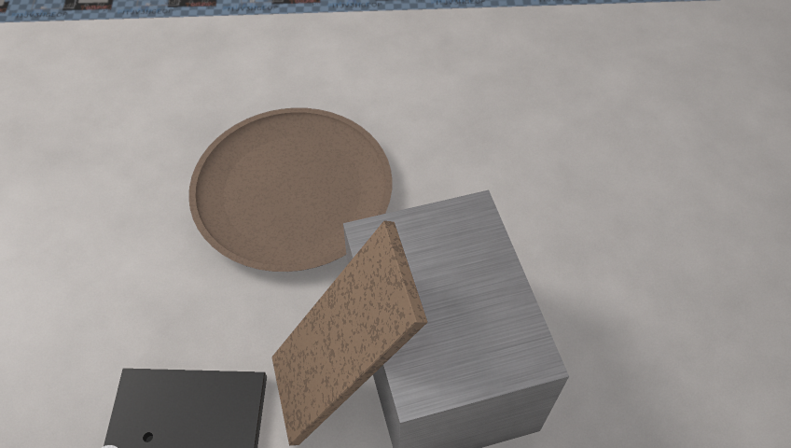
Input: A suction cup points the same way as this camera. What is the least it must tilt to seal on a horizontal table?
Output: About 33°
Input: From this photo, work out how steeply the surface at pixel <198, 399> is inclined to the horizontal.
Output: About 0°
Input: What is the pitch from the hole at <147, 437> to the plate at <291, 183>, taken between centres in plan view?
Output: About 18.6 cm
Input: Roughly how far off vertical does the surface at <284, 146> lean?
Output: About 90°
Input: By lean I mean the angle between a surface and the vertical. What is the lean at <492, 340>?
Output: About 90°
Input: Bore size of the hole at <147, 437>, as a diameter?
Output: About 0.6 cm
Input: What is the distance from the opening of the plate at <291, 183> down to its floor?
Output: About 0.8 cm
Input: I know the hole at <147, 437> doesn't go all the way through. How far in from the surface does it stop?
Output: About 0.6 cm
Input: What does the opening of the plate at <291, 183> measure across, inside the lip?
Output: About 13.0 cm
